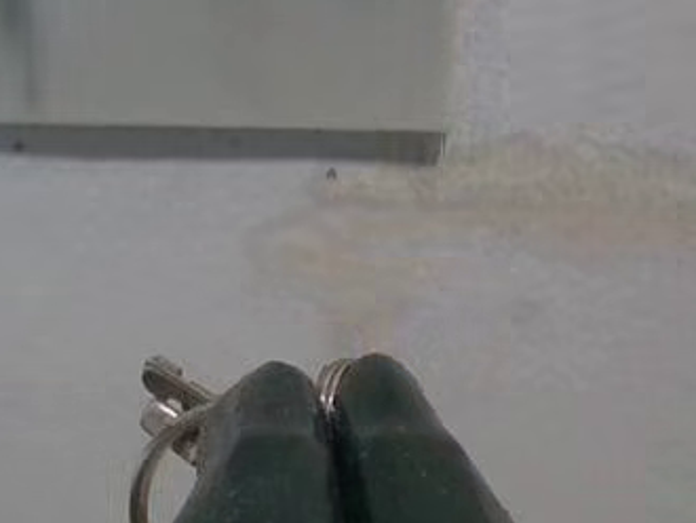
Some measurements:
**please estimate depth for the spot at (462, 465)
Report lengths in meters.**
About 0.075m.

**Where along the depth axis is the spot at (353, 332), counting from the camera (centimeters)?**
33.7cm, roughly.

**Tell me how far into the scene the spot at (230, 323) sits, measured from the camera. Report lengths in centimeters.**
Roughly 34.8cm from the viewpoint.

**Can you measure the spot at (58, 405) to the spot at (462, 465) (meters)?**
It comes to 0.344m.

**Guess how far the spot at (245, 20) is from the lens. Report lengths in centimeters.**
Depth: 30.3cm.

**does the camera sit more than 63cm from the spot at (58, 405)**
no

